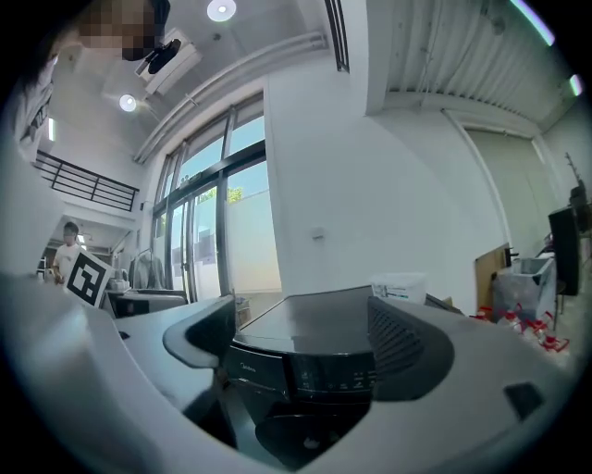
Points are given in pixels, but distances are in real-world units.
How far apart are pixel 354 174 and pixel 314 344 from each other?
1.24 m

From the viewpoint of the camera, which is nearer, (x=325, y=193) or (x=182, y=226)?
(x=325, y=193)

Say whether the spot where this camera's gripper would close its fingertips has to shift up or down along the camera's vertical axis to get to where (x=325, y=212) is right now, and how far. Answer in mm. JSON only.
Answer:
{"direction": "up", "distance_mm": 223}

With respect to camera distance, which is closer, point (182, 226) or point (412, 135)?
point (412, 135)

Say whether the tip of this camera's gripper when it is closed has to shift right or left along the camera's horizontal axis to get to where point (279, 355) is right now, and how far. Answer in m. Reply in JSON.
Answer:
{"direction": "left", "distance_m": 0.030}

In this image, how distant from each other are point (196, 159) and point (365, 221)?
3623mm

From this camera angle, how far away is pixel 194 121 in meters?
2.71

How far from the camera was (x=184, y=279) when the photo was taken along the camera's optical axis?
6.923ft

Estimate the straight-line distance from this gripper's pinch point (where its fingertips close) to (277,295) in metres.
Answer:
1.61

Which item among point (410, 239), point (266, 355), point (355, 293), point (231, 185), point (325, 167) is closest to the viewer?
point (266, 355)

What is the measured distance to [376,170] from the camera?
106.9 cm

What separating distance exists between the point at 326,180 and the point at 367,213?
0.46 m

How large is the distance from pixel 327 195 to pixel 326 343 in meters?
1.09

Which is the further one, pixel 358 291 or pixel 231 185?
pixel 231 185

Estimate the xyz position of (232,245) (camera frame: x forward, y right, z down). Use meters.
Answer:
(1.862, -0.915, 0.184)

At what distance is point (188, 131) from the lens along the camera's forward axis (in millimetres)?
2903

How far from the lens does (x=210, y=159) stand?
94.13 inches

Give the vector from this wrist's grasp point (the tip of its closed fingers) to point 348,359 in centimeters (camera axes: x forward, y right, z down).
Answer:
(8.6, 9.8, 17.6)

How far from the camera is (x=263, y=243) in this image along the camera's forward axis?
1.71 metres

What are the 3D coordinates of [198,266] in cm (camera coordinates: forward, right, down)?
(205.5, -168.4, 56.8)

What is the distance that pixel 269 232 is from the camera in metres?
1.70

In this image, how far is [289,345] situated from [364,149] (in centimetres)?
148.8

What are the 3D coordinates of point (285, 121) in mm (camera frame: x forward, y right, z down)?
(1446, -150, -1357)

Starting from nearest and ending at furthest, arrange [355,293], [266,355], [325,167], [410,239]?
[266,355], [355,293], [410,239], [325,167]

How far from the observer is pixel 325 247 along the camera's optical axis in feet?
3.65

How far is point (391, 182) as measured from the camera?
1.02 metres

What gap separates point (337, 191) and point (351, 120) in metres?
0.87
